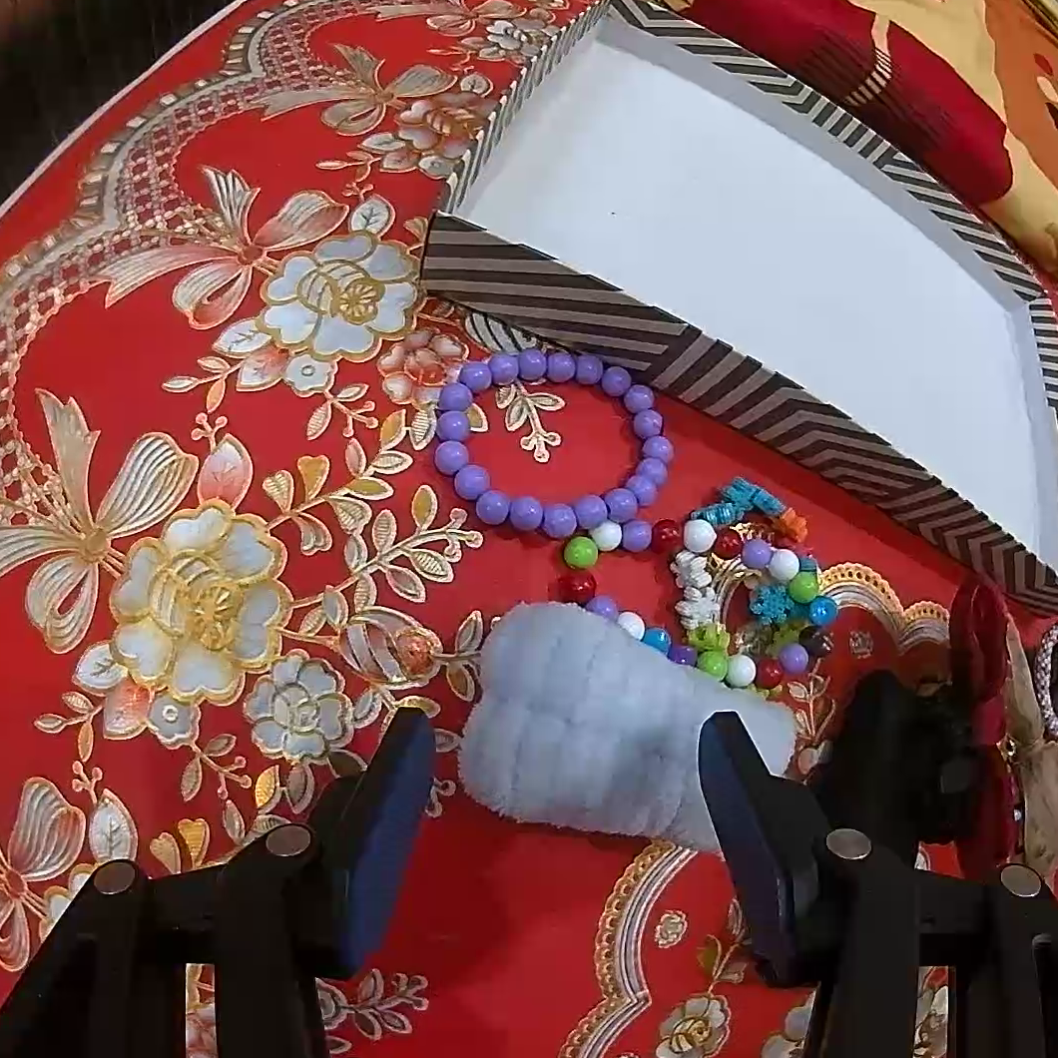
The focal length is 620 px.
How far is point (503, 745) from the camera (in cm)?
12.5
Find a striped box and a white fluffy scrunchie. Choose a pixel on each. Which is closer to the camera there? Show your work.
Striped box: pixel (519, 284), depth: about 15.8 cm
White fluffy scrunchie: pixel (585, 722), depth: about 12.7 cm
Comparison: 12.7 < 15.8
Closer: white fluffy scrunchie
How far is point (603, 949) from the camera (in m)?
0.156
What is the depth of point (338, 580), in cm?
15.4
